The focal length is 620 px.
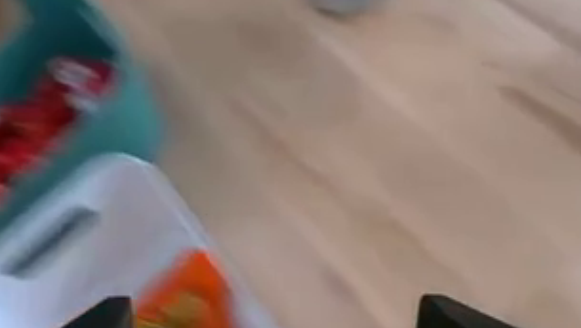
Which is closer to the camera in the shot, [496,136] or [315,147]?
[496,136]

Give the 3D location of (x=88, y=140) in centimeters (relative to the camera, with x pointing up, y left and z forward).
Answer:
(1.3, 11.0, 32.8)

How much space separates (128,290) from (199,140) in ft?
0.352

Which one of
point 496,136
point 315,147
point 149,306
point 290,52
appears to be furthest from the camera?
point 290,52

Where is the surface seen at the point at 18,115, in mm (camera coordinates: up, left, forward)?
(32, 179, 394)

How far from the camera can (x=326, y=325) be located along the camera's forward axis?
323 millimetres

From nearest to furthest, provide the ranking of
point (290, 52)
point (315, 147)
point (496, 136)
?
point (496, 136), point (315, 147), point (290, 52)

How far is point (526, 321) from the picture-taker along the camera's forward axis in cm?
30.2

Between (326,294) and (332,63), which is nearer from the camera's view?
(326,294)

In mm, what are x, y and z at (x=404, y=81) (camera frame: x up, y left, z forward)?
(48, -66, 381)

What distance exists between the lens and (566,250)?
12.35 inches

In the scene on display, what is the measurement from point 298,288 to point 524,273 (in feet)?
0.373

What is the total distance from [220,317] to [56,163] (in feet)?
0.394

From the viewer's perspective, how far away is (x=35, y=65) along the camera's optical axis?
43.4 cm

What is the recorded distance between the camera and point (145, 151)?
378mm

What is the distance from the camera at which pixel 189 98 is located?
41.6cm

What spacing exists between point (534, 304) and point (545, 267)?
0.76 inches

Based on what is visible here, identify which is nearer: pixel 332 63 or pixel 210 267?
pixel 210 267

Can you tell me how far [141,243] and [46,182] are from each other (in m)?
0.066

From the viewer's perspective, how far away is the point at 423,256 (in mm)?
329

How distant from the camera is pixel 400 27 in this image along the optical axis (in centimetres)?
39.9

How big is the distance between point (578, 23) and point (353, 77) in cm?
12.6

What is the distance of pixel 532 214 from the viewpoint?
32.6cm
